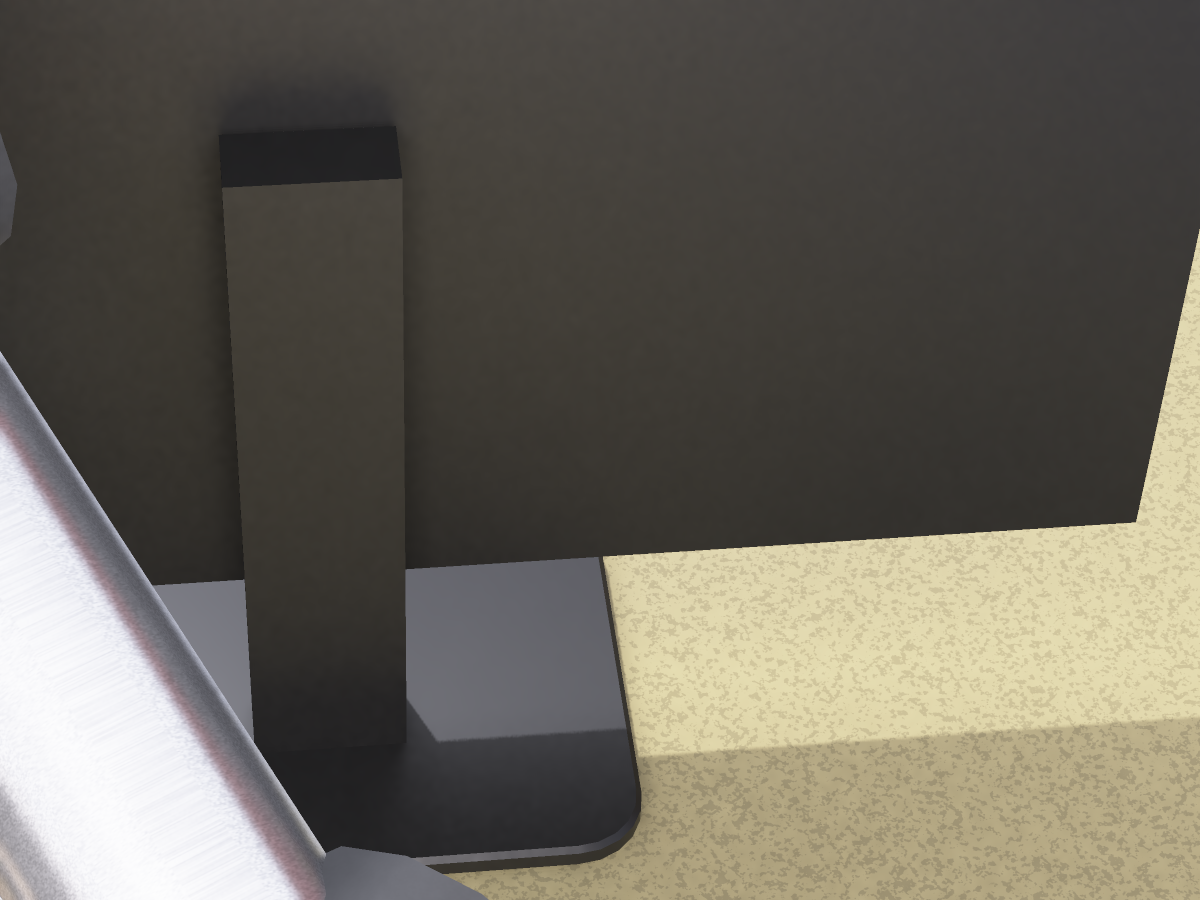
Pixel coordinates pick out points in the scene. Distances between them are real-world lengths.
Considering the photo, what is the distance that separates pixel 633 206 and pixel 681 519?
151 millimetres

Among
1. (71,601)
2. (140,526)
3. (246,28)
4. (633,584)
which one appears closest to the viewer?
(71,601)

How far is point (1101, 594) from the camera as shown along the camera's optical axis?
51.12 inches

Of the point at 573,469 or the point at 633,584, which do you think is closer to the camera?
the point at 573,469

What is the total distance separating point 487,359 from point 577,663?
0.169m

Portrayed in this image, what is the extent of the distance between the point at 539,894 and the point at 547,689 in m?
0.087

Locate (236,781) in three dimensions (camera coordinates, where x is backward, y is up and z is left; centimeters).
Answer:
(-77.1, -7.6, 8.3)

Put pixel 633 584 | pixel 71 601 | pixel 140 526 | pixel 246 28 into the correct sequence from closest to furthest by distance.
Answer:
pixel 71 601 → pixel 246 28 → pixel 140 526 → pixel 633 584

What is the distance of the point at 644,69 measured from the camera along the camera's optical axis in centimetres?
104.4

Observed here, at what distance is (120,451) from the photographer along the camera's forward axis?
1.135 meters

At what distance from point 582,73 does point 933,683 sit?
0.328m

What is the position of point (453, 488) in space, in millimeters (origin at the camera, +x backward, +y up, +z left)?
(-1167, -13, 51)

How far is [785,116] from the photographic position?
1.065 meters

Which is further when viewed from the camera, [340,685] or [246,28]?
[340,685]

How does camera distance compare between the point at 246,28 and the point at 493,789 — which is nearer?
the point at 246,28

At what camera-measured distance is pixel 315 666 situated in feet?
3.888

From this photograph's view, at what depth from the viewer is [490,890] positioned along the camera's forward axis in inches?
46.77

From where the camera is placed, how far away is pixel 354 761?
1214 millimetres

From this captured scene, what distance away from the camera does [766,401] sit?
1155mm

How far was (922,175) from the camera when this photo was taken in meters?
1.090

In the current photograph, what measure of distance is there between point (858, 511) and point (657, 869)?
14.6 cm

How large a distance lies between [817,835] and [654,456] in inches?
6.10

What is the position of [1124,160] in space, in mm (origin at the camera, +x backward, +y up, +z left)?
(-1096, 94, -171)
